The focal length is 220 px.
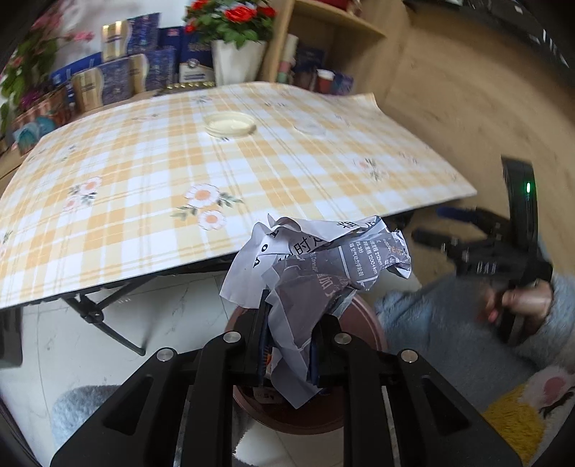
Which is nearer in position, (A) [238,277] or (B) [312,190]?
(A) [238,277]

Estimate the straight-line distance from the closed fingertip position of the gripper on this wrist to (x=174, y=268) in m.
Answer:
0.10

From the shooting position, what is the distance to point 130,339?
19.72 inches

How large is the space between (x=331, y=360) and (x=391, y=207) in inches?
10.72

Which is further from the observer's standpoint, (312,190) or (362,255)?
(312,190)

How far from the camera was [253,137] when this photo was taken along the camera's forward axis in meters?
0.34

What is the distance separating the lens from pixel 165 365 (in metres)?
0.06

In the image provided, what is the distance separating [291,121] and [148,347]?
0.71m

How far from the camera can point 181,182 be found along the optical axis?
23.5 cm

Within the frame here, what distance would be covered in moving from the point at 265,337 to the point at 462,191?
2.008 feet

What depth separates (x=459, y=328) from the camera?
235 millimetres

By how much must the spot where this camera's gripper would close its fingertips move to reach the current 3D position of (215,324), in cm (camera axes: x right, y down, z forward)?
(-21.3, 22.4, 47.8)

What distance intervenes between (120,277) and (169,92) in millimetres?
709

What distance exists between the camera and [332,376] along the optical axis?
0.06 meters

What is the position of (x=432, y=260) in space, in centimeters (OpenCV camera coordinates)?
(61.8, 9.0, 78.5)

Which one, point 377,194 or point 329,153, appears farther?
point 329,153

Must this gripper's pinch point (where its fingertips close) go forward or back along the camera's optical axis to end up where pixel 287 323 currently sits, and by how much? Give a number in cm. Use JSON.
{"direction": "back", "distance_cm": 4.2}

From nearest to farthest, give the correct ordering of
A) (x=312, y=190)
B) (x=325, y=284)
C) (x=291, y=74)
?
(x=325, y=284)
(x=312, y=190)
(x=291, y=74)

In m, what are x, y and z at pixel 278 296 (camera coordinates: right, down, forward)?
(-0.003, 0.026, 0.096)

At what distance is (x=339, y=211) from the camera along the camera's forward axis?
0.26 metres

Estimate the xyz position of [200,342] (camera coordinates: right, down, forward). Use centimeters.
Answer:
(-24.9, 30.2, 56.3)

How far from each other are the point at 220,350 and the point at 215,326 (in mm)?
612

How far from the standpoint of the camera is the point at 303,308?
3.50 inches

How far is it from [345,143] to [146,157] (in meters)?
0.35

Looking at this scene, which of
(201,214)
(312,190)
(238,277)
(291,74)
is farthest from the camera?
(291,74)

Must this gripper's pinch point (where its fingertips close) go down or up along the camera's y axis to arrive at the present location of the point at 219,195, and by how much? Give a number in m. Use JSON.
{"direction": "up", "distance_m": 0.082}

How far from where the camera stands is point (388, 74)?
66.5cm
